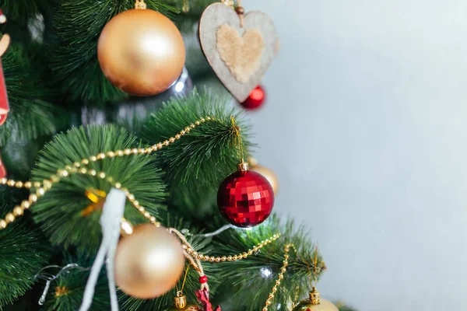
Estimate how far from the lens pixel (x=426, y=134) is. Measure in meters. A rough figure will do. About 0.90 m from the camera.
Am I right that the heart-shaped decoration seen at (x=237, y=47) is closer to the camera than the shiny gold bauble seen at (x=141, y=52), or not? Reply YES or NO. NO
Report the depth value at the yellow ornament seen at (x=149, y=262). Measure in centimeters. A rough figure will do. The yellow ornament seen at (x=149, y=262) sits about 47 cm away.
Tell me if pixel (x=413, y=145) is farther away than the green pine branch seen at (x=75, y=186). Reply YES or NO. YES
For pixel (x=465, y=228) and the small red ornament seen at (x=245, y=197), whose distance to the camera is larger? Pixel (x=465, y=228), it's more distant.
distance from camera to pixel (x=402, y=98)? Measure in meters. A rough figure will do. Somewhere near 0.91 m.
